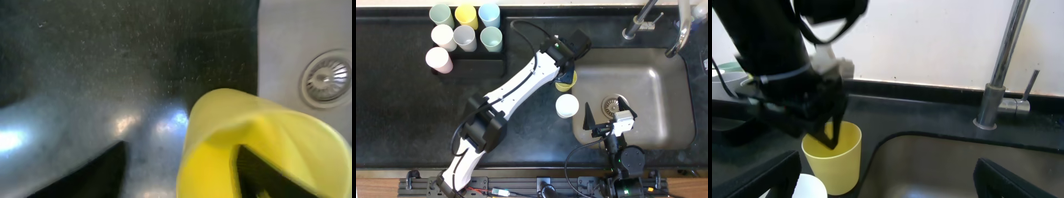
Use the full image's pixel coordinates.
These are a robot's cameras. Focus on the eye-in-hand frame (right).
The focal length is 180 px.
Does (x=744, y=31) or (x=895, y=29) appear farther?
(x=895, y=29)

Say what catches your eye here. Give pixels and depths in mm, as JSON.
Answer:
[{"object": "shiny metal tap", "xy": [1003, 60], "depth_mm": 333}]

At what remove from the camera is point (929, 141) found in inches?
15.09

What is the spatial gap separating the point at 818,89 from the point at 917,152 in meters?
0.278

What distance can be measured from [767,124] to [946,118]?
0.402 metres

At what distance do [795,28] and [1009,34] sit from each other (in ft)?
1.100

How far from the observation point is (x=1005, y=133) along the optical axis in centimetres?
37.7

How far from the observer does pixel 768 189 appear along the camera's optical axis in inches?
2.82

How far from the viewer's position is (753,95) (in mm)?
173

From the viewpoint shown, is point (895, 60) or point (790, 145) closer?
point (790, 145)

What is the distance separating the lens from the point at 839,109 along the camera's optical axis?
22.9 centimetres

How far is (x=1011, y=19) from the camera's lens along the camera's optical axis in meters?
0.301

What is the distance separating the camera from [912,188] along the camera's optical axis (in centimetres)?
43.3

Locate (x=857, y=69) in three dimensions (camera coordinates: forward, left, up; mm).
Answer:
(512, 84, 90)

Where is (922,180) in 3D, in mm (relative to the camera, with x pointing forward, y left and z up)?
(430, -84, -191)

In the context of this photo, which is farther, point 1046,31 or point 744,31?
point 1046,31

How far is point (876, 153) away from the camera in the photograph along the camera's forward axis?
33.3cm

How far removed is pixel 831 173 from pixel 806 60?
14.0 cm
